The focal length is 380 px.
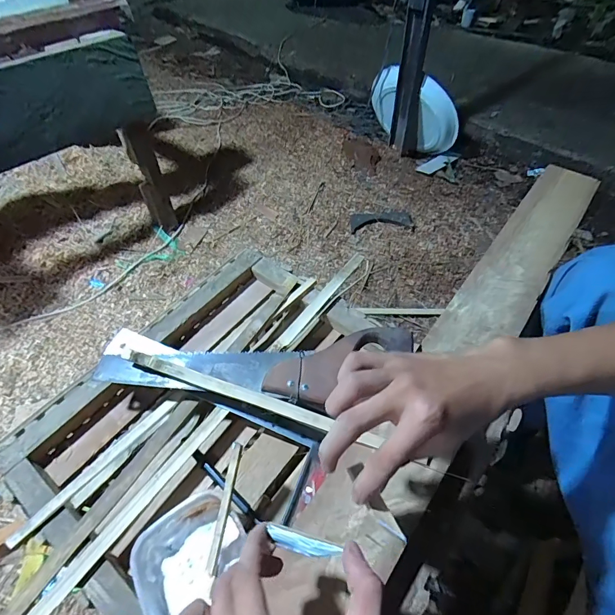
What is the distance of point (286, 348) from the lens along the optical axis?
474 millimetres

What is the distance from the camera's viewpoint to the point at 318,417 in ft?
1.257

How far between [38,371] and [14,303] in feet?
0.744

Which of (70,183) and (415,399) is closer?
(415,399)

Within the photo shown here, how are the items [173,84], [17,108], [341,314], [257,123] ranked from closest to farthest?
1. [341,314]
2. [17,108]
3. [257,123]
4. [173,84]

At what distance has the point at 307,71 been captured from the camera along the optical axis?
7.324 ft

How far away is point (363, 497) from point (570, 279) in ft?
1.124

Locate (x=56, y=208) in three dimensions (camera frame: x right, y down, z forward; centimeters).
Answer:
(-77.0, -30.4, 117.8)

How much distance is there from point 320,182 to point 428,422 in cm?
127.8

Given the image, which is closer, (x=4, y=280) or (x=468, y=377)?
(x=468, y=377)

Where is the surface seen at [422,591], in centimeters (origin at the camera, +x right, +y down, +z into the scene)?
(9.6, 23.8, 32.4)

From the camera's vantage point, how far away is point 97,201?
1296 millimetres

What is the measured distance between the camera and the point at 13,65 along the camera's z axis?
75.6 centimetres

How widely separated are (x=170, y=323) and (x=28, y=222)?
91.8 cm

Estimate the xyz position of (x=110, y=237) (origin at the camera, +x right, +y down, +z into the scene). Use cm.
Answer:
(-60.5, -21.3, 118.0)

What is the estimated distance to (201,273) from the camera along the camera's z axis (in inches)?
45.96

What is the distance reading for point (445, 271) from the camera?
44.05 inches

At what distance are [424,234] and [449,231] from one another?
0.284 ft

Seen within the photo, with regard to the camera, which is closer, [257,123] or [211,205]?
[211,205]

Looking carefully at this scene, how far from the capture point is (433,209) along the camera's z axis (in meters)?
1.321

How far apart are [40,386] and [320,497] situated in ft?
2.806

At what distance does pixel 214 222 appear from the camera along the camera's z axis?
1307 millimetres

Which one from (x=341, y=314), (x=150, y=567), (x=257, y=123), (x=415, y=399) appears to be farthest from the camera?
(x=257, y=123)
